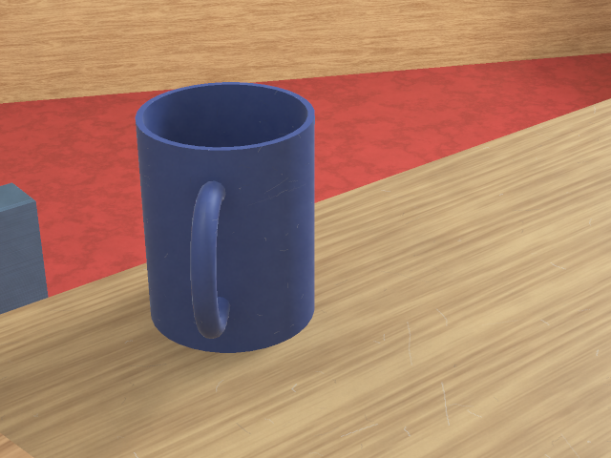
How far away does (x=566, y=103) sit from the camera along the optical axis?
2819 millimetres

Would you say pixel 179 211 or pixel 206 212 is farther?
pixel 179 211

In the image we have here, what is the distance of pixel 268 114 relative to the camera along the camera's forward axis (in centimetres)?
51.4

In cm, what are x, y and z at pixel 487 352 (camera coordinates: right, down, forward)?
(7.9, 5.4, 49.3)

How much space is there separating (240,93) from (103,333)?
0.125 m

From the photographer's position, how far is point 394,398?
46.4 centimetres

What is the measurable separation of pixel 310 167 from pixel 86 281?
1.631 meters

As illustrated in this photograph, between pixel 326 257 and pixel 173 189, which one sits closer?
pixel 173 189

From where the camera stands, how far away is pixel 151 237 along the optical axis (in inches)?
19.17

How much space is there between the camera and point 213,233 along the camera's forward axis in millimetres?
434

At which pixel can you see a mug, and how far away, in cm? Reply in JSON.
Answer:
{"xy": [246, 204], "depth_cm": 46.0}

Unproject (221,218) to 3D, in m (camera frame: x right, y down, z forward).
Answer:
(-0.034, -0.004, 0.462)

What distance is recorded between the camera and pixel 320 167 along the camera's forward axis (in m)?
2.488

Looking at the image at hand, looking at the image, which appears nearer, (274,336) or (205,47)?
(274,336)

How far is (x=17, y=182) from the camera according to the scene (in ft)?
7.950

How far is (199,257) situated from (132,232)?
181.6cm

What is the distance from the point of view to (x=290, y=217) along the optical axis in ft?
1.559

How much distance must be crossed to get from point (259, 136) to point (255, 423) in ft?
0.460
